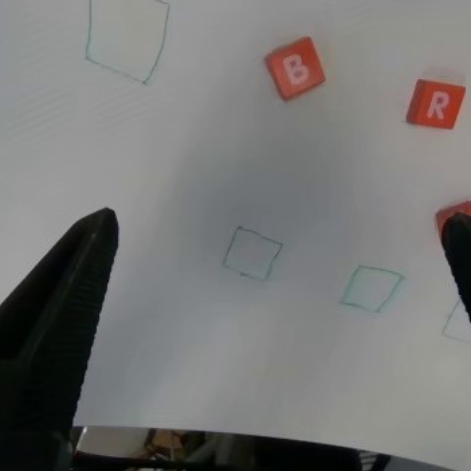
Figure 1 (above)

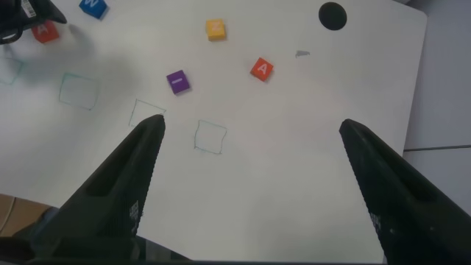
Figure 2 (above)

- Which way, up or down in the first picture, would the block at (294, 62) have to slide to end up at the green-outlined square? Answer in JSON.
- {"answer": "down"}
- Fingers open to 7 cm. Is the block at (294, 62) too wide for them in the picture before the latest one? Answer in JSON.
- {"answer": false}
